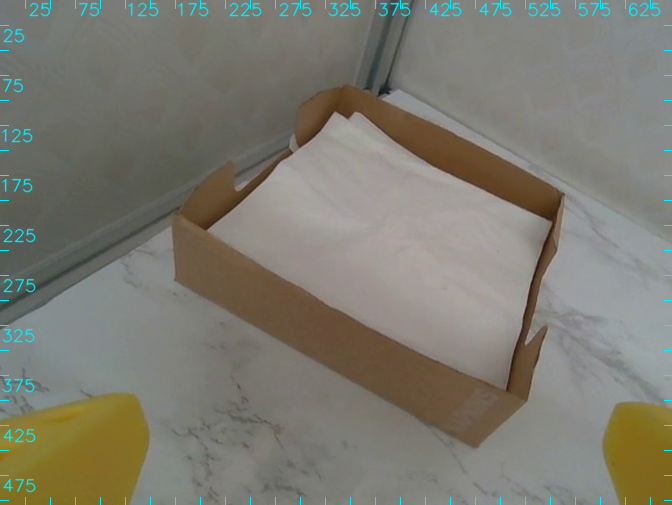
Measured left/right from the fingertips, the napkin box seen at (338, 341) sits 2.1 cm left.
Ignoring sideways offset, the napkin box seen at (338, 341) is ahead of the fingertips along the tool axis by 12.7 cm.
